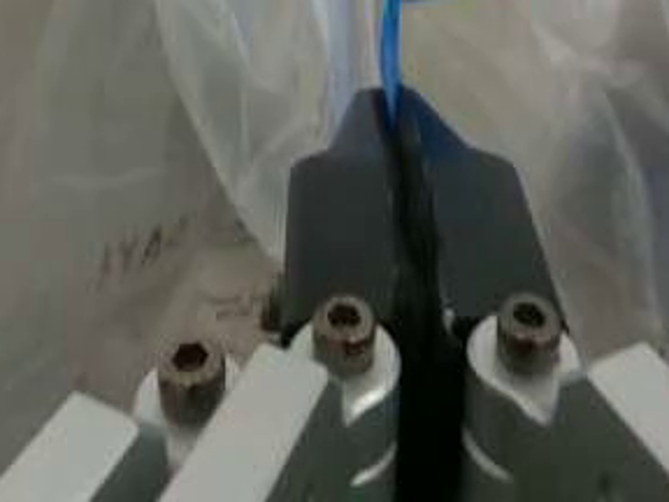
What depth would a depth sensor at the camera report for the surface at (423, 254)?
Roughly 10.4 cm.
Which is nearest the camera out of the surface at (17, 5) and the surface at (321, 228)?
The surface at (321, 228), by the look of it.
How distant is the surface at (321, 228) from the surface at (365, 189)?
1.0 cm
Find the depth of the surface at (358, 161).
Approximately 11.6 cm.
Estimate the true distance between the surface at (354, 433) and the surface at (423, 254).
2.6 cm or so.
